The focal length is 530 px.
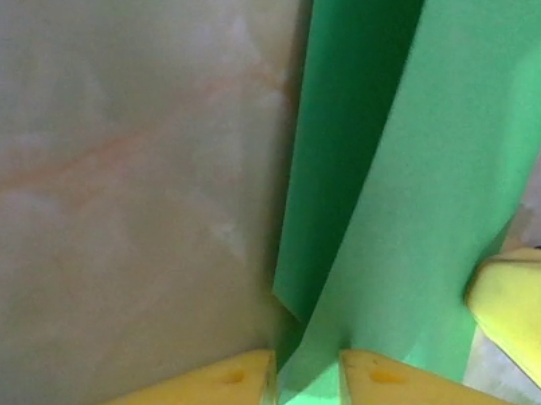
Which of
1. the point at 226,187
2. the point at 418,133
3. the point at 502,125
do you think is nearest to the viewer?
the point at 226,187

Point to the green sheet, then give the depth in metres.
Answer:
(475, 122), 0.113 metres

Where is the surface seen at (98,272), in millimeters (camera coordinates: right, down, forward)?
(-21, 8, 65)

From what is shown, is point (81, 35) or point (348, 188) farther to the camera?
point (348, 188)

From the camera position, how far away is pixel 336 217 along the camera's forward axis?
90 millimetres

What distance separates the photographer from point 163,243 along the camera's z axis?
70 millimetres

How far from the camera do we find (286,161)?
8.0 centimetres

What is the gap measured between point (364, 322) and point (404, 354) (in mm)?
29

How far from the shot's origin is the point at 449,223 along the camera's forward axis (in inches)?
4.80

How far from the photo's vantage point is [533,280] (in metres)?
0.137

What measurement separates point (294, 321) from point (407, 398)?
0.096 feet

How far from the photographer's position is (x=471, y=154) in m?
0.117

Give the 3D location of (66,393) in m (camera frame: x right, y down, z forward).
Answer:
(-0.025, 0.024, 0.068)

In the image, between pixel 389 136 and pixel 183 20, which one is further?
pixel 389 136

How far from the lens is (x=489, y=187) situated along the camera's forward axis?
13.1cm

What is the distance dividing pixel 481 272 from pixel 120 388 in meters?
0.108

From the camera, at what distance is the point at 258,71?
7.0 cm
